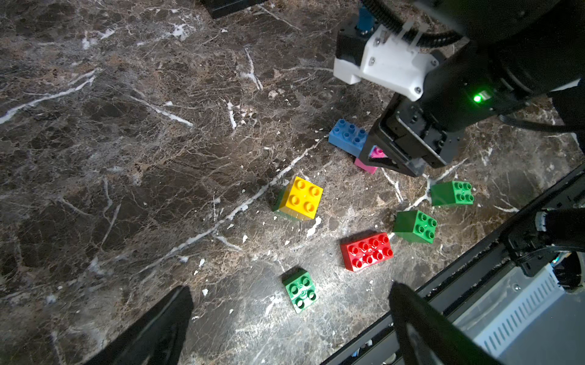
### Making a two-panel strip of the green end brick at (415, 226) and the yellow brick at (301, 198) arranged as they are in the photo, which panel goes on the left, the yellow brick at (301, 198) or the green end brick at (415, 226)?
the yellow brick

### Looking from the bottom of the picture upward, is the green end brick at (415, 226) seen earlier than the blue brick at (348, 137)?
yes

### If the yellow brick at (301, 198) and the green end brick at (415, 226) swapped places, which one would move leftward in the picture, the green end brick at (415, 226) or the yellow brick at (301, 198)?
the green end brick

